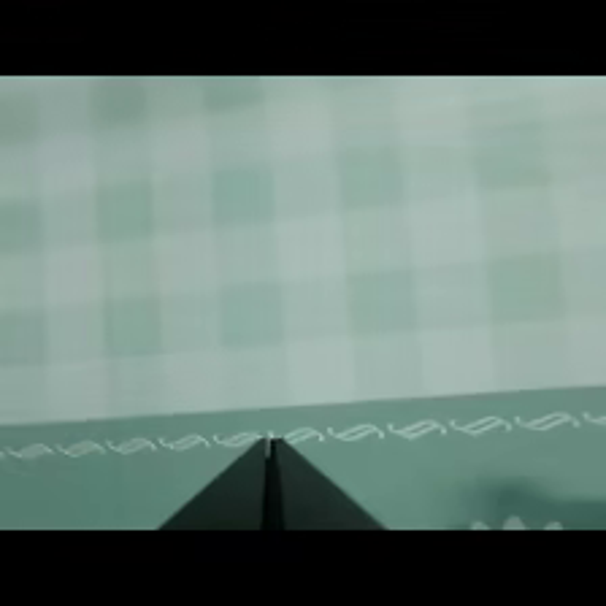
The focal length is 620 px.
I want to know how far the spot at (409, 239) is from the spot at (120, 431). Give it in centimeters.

About 22.1 cm, straight-line.

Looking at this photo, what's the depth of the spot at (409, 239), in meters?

Roughly 0.378 m from the viewpoint.

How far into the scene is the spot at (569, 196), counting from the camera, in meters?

Around 0.362 m.

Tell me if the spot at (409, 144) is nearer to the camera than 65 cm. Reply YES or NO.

YES

